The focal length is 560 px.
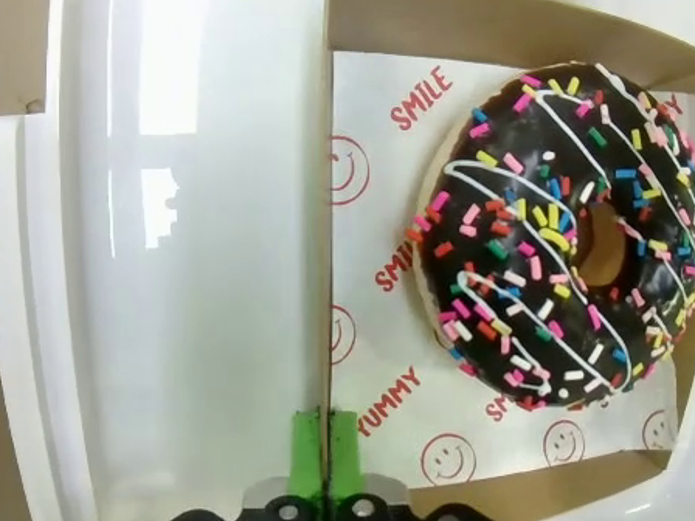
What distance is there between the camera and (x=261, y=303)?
0.486ft

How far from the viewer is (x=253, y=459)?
0.518ft

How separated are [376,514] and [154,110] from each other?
107 millimetres

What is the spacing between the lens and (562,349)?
132 millimetres

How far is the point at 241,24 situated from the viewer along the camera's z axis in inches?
5.27

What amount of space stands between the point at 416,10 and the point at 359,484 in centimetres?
10.9

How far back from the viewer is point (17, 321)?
11.4cm

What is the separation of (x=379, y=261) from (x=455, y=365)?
1.60 inches

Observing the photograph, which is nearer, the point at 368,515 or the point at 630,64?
the point at 368,515

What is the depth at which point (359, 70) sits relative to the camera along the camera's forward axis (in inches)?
5.62

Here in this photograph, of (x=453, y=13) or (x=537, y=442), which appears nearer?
(x=453, y=13)

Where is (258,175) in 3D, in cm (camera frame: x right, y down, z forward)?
(-2.3, -2.2, 14.2)

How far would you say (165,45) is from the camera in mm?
130

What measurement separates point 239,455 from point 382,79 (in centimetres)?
11.4

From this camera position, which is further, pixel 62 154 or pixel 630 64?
pixel 630 64

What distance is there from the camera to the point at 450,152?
135 mm

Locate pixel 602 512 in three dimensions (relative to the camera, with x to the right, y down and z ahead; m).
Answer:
(0.111, 0.106, 0.205)

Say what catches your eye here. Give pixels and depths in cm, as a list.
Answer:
- brown cardboard holder (504, 30): 13.6 cm
